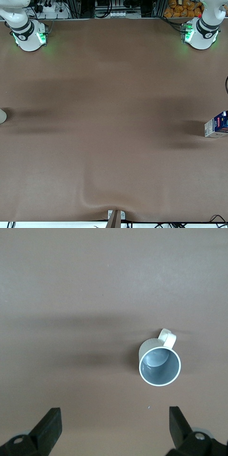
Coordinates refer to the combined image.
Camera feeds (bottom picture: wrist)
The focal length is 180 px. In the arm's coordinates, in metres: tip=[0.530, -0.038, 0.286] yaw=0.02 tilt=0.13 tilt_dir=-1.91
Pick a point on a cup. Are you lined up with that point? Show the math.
Cup: pixel (159, 364)
Spot straight below the gripper: (127, 339)
Error right in the picture ≈ 0.079 m
Error up in the picture ≈ -0.061 m
Picture right, in the arm's axes = (cos(yaw), sin(yaw)) = (cos(0.02), sin(0.02)) = (1.000, 0.020)
Picture up, in the arm's axes = (-sin(yaw), cos(yaw)) = (-0.020, 1.000)
Move = error right · picture right + error up · picture up = 0.079 · (1.000, 0.020) + (-0.061) · (-0.020, 1.000) = (0.080, -0.059) m
Goal = tip + move = (0.530, -0.038) + (0.080, -0.059) = (0.610, -0.097) m
Length of the move = √(0.080² + (-0.059)²) = 0.099 m
Lined up (within 0.02 m)? 0.099 ≥ 0.02, so no
